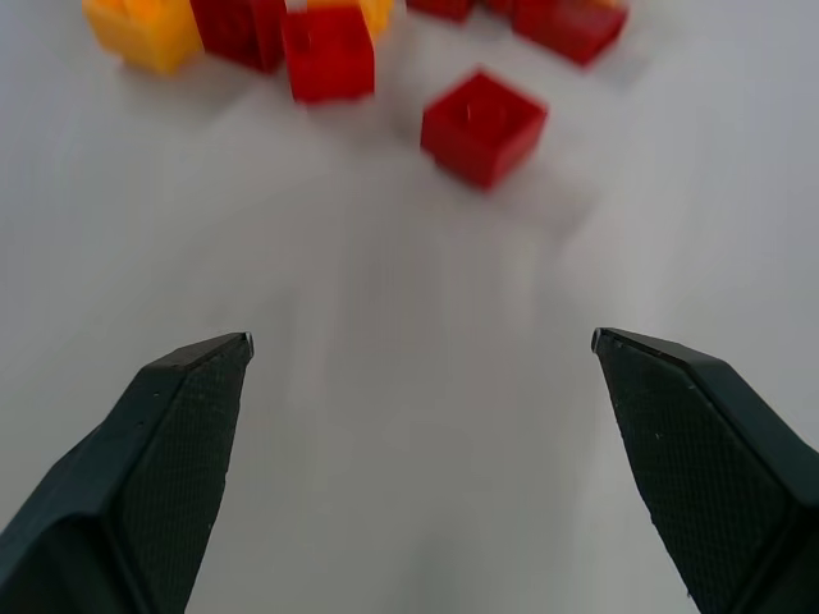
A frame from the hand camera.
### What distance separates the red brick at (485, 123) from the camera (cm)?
18 cm

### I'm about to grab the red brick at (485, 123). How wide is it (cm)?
4 cm

